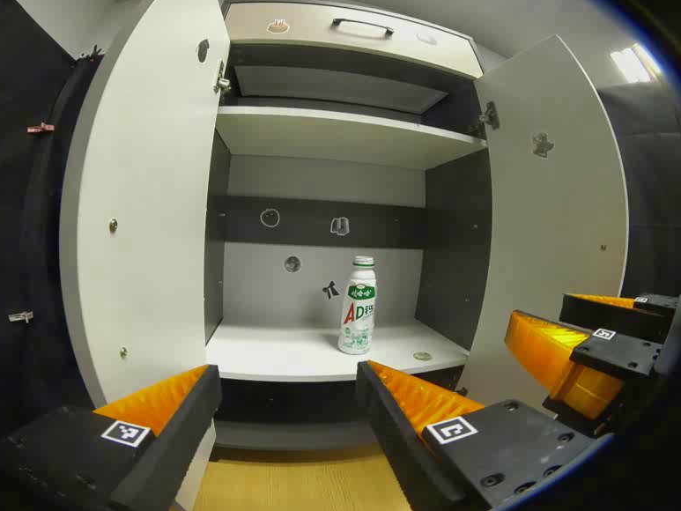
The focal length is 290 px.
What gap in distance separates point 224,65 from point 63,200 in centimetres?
37.7

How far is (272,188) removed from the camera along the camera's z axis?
2.065 ft

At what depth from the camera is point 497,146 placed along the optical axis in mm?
413

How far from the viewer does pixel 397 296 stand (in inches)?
28.23

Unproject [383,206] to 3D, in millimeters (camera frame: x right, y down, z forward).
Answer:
(111, -136, 690)

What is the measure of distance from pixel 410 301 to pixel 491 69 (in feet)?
2.136

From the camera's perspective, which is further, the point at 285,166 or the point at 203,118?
the point at 285,166

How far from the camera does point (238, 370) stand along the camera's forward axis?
0.387 metres

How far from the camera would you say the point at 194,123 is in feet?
0.819

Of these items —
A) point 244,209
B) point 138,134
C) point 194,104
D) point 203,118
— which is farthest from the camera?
point 244,209

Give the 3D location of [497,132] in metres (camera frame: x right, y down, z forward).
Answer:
(0.295, -0.234, 0.404)

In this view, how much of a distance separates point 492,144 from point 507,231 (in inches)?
6.93

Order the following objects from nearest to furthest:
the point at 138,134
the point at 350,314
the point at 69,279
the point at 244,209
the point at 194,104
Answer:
the point at 69,279
the point at 138,134
the point at 194,104
the point at 350,314
the point at 244,209

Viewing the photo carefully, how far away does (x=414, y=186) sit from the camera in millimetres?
706

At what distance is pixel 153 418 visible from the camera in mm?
76

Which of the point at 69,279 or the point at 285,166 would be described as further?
the point at 285,166

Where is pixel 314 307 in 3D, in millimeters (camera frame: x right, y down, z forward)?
(-59, 145, 672)

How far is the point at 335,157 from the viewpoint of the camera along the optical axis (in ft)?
2.069

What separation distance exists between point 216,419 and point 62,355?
27.68 inches

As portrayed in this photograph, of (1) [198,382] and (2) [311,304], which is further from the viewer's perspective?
(2) [311,304]

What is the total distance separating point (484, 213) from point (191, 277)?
1.653 feet

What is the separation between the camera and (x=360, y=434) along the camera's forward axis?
47.7cm

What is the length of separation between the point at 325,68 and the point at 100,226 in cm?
53.3
